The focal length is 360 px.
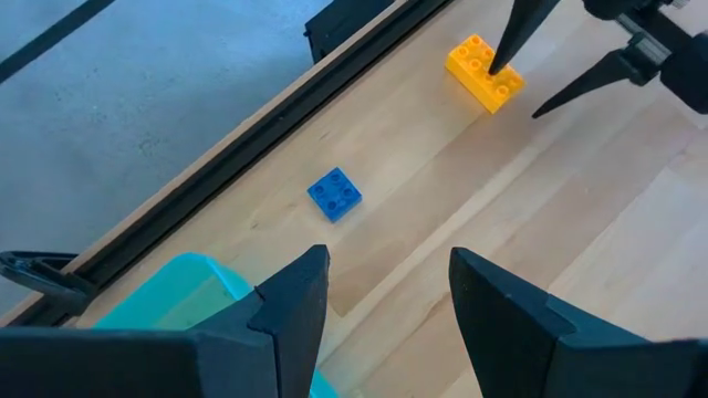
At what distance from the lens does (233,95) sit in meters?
1.238

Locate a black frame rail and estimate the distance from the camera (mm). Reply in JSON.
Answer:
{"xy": [219, 186], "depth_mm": 308}

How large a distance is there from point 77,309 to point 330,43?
0.650 m

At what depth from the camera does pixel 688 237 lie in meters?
0.296

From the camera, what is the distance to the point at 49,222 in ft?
3.807

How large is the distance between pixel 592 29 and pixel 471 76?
138 mm

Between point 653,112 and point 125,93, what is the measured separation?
1463mm

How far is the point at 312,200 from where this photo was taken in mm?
309

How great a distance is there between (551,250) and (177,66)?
53.83 inches

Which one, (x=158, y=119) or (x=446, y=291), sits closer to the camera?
(x=446, y=291)

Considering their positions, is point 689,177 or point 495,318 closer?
point 495,318

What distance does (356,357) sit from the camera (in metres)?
0.282

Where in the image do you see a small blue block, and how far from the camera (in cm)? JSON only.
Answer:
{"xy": [335, 194], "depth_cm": 29.1}

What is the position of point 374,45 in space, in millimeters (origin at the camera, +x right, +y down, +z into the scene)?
(16, -144, 327)

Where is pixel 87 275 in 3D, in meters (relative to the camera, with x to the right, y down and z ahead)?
(-0.218, 0.059, 0.287)

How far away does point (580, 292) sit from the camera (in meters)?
0.288

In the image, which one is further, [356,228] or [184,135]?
[184,135]

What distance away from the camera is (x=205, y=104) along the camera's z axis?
123.3cm

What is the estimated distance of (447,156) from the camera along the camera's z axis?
0.315 metres
